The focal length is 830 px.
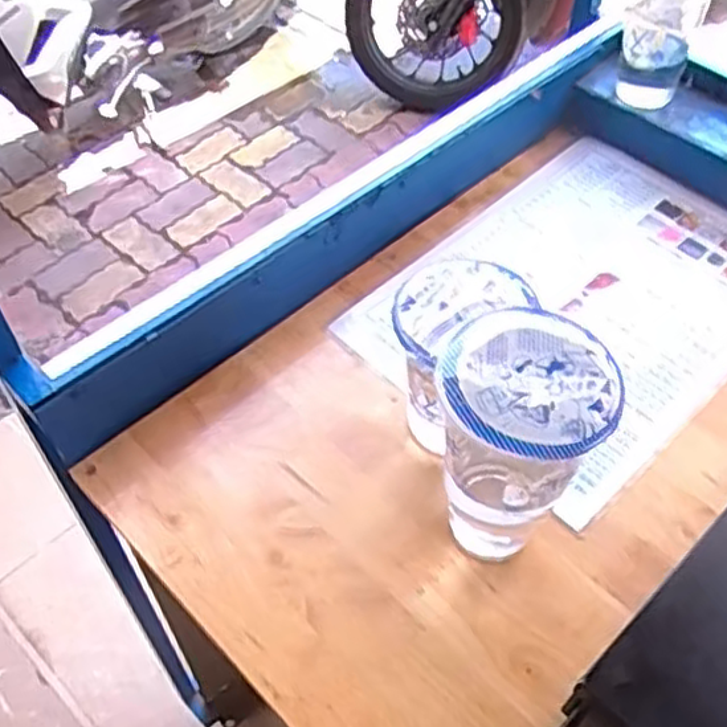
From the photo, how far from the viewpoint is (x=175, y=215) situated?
7.114ft

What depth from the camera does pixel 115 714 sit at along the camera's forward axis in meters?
1.395

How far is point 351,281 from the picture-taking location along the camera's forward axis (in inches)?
31.89

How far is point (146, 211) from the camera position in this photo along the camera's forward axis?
2171mm

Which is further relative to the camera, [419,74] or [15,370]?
[419,74]

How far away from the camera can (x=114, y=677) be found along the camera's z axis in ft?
4.683

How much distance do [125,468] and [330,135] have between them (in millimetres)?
1907

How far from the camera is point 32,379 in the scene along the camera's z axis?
0.628 meters

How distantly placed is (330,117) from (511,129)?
1.614 metres

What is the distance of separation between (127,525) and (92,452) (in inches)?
2.91

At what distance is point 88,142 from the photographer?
2344mm

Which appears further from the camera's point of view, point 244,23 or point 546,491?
point 244,23

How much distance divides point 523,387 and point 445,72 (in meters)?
2.139

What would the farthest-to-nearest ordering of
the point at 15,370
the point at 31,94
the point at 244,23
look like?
1. the point at 244,23
2. the point at 31,94
3. the point at 15,370

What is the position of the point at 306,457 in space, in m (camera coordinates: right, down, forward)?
(-0.047, 0.078, 0.690)

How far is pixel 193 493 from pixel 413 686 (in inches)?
9.10

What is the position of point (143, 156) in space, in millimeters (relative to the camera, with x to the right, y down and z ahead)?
(-616, -579, 2329)

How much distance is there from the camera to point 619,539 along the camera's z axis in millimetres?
654

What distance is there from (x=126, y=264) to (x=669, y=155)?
4.801ft

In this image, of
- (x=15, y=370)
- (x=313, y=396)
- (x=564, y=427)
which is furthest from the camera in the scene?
(x=313, y=396)

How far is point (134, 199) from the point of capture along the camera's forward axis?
2202mm

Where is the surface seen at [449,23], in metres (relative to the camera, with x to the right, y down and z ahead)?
(0.247, -0.978, 2.382)

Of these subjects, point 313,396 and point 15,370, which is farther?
point 313,396
